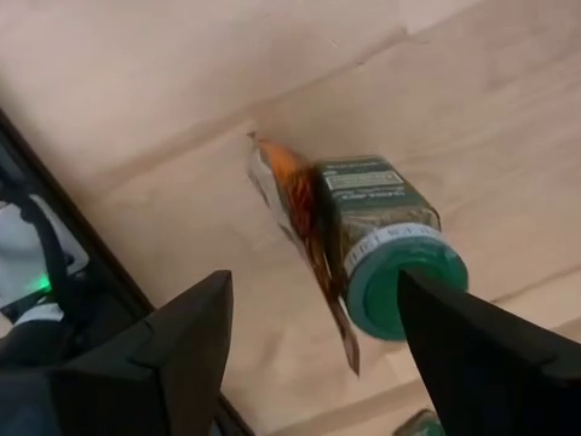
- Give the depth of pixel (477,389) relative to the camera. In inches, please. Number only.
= 2.8
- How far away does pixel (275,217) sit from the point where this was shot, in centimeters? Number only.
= 24.1
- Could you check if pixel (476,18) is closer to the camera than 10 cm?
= No.
